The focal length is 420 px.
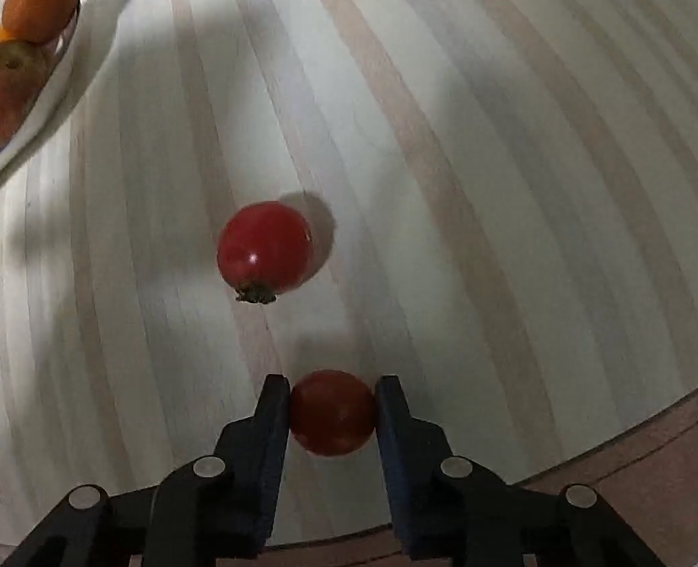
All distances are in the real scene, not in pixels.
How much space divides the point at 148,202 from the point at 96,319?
55mm

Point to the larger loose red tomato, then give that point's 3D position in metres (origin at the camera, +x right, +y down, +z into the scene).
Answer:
[265,252], at (-0.023, -0.009, 0.115)

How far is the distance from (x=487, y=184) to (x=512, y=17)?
3.23 inches

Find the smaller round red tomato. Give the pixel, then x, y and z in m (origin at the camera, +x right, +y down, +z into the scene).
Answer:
(333, 410), at (-0.004, 0.034, 0.108)

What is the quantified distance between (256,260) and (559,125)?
0.113 meters

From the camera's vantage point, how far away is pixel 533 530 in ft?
0.211

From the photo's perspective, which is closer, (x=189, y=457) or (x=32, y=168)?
(x=189, y=457)

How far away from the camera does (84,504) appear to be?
6.0 centimetres

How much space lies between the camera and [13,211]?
0.189m

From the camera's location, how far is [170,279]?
0.491 feet

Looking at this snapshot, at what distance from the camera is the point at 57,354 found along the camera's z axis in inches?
6.26

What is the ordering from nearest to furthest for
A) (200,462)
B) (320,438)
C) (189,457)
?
(200,462)
(320,438)
(189,457)

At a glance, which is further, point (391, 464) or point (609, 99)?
point (609, 99)

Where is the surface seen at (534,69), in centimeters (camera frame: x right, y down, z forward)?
(7.1, -8.1, 13.3)

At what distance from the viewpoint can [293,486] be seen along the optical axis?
0.124 meters

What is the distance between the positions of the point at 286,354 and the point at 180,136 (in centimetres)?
10.5

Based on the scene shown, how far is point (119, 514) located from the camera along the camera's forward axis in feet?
0.211

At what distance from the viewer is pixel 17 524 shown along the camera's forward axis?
0.151 m

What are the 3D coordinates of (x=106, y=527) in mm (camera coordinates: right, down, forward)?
(-45, 46, 59)
